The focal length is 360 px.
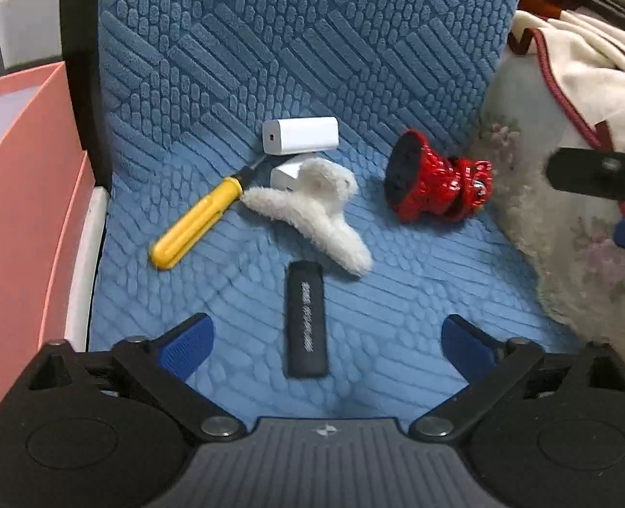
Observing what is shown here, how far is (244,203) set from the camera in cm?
28.1

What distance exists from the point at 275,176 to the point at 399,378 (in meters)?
0.18

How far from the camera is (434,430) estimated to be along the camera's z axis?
2.36 inches

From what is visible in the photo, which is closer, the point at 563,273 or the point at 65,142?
the point at 65,142

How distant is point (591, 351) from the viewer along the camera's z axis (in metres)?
0.08

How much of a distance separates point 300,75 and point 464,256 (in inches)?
8.03

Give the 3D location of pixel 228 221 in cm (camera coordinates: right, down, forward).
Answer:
(-6.5, -2.4, 27.7)

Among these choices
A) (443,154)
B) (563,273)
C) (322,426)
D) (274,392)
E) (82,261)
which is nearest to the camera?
(322,426)

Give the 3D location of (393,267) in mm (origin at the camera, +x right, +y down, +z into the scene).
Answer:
(61, 10, 272)

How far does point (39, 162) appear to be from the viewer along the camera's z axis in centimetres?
17.2

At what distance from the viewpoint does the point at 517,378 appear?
2.87 inches

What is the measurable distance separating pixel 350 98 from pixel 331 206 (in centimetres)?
11.5

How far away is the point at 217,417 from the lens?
0.07 metres

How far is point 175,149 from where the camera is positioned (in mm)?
283

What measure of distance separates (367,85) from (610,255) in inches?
9.91

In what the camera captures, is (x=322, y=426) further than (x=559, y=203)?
No

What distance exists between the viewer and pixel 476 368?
0.11 metres

